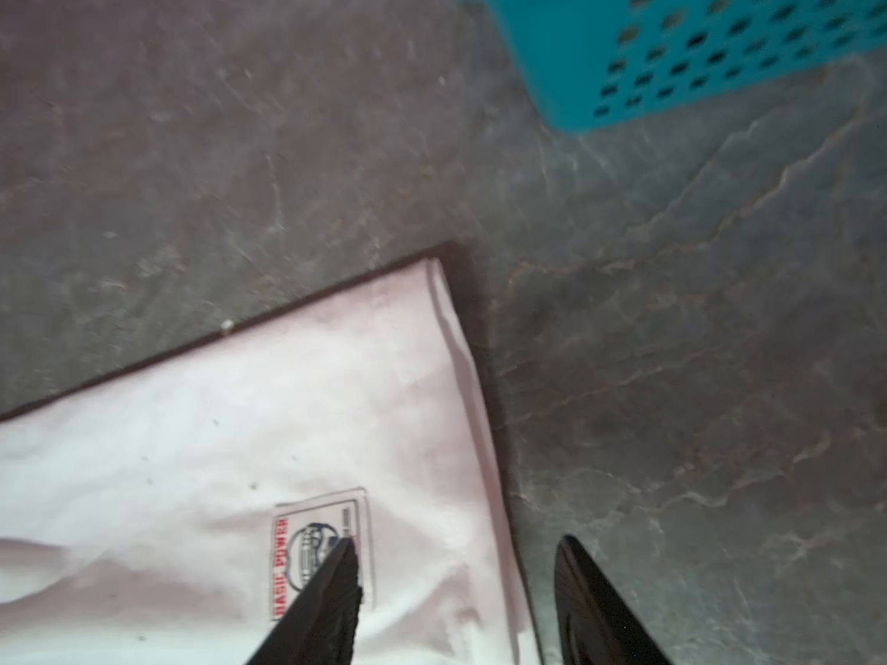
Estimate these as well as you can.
### Pushing it toward the image centre, which direction does the teal basket seen at (615, 57) go: right or left?
Left

### Which sideways error, right or left from the camera's view, does the small sewn label seen at (322, 520) have when the gripper is the reference?
Left

